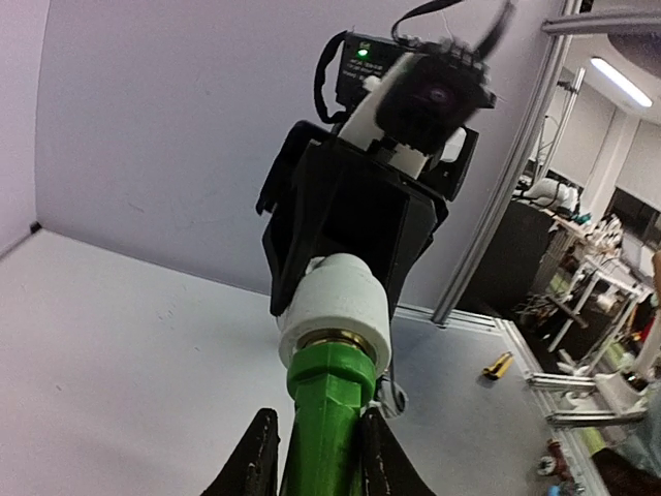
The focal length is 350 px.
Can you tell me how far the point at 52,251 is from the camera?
0.626m

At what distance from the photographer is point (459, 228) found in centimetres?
72.9

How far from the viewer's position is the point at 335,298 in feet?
0.357

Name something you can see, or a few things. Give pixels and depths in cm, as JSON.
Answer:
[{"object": "joint", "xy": [333, 339], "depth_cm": 10.2}]

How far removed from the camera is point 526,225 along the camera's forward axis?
1363 mm

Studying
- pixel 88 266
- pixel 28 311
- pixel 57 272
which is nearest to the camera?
pixel 28 311

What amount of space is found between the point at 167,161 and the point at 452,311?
30.59 inches

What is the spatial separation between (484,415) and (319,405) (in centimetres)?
65.4

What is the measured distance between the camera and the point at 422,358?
693 millimetres

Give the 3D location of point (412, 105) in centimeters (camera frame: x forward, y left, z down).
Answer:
(13.9, -3.9, -5.8)

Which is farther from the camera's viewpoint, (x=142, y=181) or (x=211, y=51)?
(x=142, y=181)

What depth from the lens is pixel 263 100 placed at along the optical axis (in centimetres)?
60.7

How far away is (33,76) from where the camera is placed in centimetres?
53.0

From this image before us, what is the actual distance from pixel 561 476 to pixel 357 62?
0.723 meters

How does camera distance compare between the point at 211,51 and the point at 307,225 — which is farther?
the point at 211,51

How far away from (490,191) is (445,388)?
41.6 cm

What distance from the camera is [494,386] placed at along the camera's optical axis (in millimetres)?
656

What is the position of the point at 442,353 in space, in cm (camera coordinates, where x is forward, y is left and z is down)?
(72.1, -26.7, 24.8)
